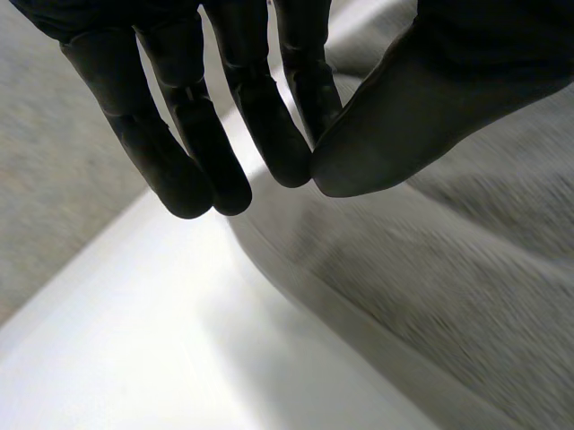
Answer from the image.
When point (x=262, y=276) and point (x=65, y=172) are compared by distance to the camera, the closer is point (x=262, y=276).
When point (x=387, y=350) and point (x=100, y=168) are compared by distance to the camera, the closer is point (x=387, y=350).
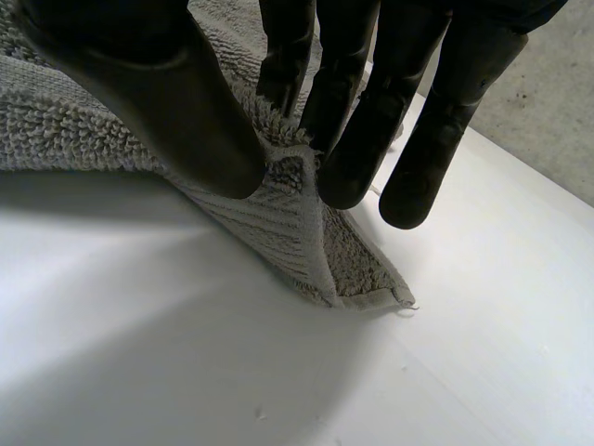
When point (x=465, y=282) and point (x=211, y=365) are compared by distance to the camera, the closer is point (x=211, y=365).
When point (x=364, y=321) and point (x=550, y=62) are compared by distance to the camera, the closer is point (x=364, y=321).
